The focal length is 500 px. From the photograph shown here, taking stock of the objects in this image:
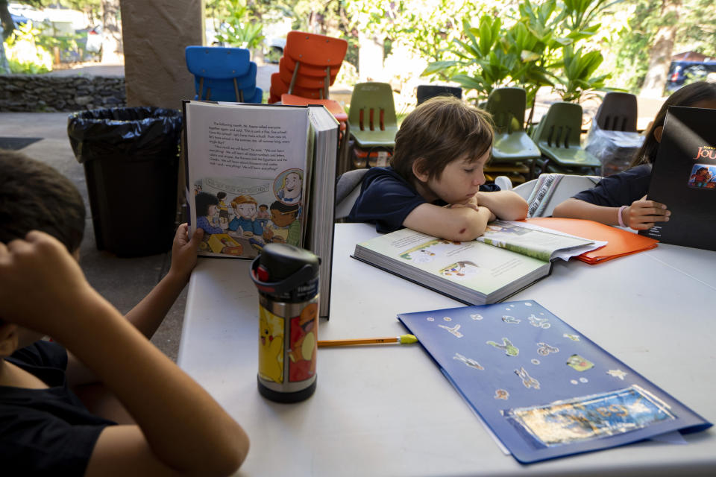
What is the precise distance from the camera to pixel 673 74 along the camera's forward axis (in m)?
13.4

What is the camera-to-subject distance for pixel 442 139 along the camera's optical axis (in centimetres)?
146

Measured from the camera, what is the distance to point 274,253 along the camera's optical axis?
62cm

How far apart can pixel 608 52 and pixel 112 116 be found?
1484cm

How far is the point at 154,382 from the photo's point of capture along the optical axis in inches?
21.0

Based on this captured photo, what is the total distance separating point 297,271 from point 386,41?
14.9 metres

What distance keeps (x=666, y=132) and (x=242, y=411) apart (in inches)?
52.5

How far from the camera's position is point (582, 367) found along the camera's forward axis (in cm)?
80

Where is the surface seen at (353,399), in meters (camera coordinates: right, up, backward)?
(-0.01, -0.22, -0.70)

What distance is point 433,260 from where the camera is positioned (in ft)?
3.73

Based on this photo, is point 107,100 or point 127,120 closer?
point 127,120

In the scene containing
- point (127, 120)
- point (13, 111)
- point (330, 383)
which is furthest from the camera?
point (13, 111)

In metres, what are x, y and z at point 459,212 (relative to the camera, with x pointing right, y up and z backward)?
(0.26, 0.07, -1.31)

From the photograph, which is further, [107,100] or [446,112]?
[107,100]

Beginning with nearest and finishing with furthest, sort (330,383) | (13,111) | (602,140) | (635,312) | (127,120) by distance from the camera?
(330,383) → (635,312) → (127,120) → (602,140) → (13,111)

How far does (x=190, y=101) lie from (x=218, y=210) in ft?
0.74

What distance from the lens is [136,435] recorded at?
1.82ft

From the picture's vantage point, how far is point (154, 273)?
282 cm

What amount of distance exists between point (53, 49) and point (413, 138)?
13.3 metres

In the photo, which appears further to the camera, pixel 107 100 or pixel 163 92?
pixel 107 100

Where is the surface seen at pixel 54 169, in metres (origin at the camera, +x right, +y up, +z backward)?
(-0.39, 0.09, -0.64)

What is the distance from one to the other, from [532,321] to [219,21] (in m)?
17.3

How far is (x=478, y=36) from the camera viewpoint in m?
4.69
